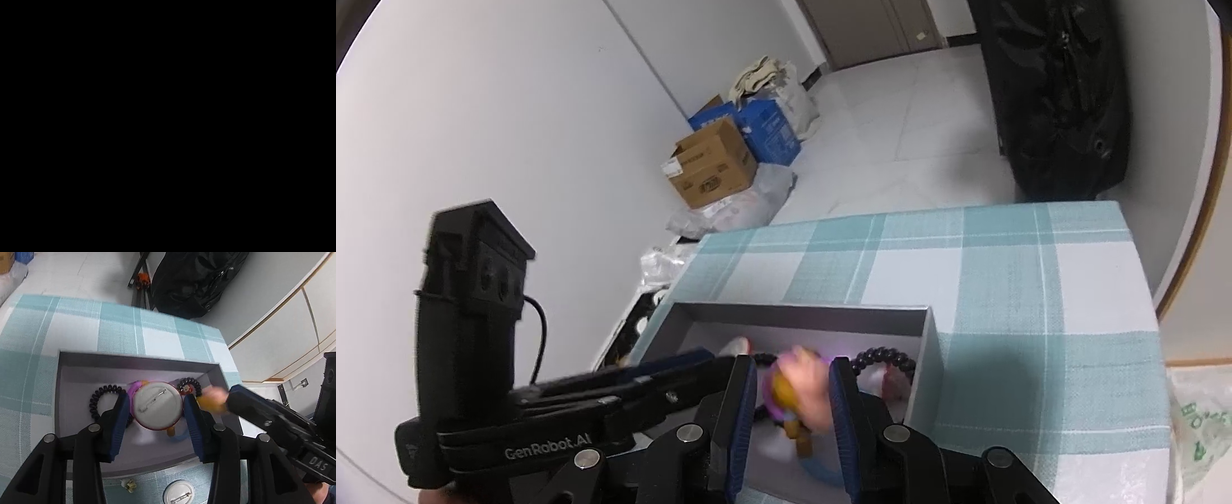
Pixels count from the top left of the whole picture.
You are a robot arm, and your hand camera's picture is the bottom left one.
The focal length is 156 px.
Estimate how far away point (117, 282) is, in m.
1.00
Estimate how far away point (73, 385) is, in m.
0.15
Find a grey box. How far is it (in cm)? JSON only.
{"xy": [131, 357], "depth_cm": 13.7}
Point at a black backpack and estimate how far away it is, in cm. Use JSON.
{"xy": [207, 263], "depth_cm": 34.2}
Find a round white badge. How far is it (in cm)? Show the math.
Pixel: (156, 405)
Endpoints: (157, 380), (157, 430)
Size in pixels = 430 - 380 = 50 px
True size ≈ 4.0 cm
Depth = focal length * true size / size in pixels = 156 * 4.0 / 50 = 12.5 cm
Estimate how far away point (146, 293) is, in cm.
97.6
